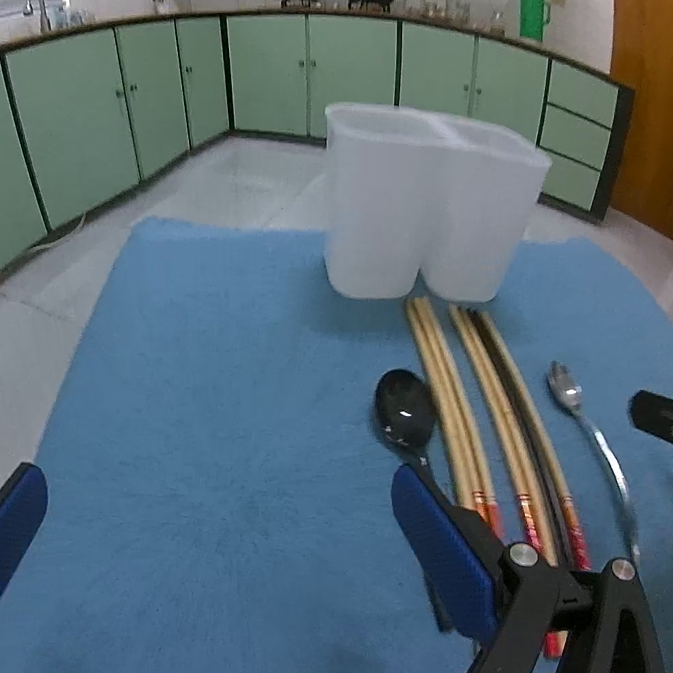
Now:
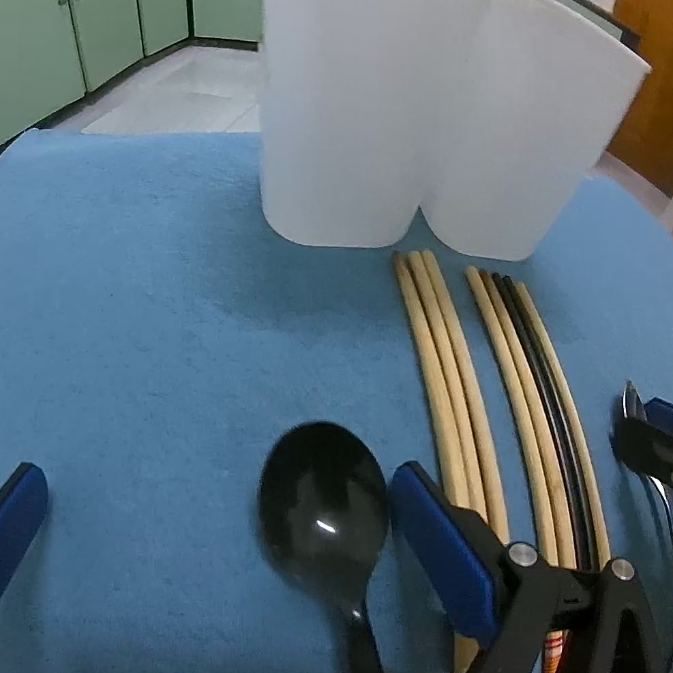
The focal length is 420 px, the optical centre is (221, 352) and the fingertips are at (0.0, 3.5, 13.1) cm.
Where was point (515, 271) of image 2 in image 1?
[483, 308]
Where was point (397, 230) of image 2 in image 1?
[407, 286]
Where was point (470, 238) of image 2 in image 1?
[451, 288]
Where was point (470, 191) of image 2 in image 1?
[449, 259]
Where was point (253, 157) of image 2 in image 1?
[320, 243]
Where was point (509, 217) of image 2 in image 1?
[474, 273]
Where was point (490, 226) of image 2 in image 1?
[464, 279]
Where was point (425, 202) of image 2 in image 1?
[422, 266]
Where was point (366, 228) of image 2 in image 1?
[389, 286]
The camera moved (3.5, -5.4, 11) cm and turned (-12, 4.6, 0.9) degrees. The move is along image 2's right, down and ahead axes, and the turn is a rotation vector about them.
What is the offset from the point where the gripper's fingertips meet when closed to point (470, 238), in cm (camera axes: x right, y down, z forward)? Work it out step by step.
In image 1: (451, 288)
Lens distortion: too large to triangulate
Depth ~ 15.8 cm
Right of the camera ~ 11.1 cm
Down from the camera ~ -5.0 cm
From the fingertips = (right, down, depth) - fingertips = (11.1, -5.0, 15.8) - (0.0, 3.5, 13.1) = (11.1, -8.5, 2.7) cm
Is that point where the fingertips would close? no
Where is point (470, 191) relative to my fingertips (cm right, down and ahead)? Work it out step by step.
In image 1: (449, 259)
Lens distortion: large, but it mostly cancels out here
Without the rotation = (449, 259) rotated by (12, -4.6, -0.9) degrees = (419, 163)
Disparity in x = 419 - 470 = -51 px
Pixels from centre = 419 - 221 = 198 px
Depth = (focal length * move right - pixels from centre * move ahead) / disparity = (420 * 3.5 - 198 * 11) / (-51) = (1470 - 2178) / (-51) = -708 / (-51) = 13.9 cm
Right of the camera ~ 10.1 cm
Down from the camera ~ -6.5 cm
From the fingertips = (right, down, depth) - fingertips = (10.1, -6.5, 13.9) - (0.0, 3.5, 13.1) = (10.1, -10.0, 0.8) cm
Is that point where the fingertips would close? no
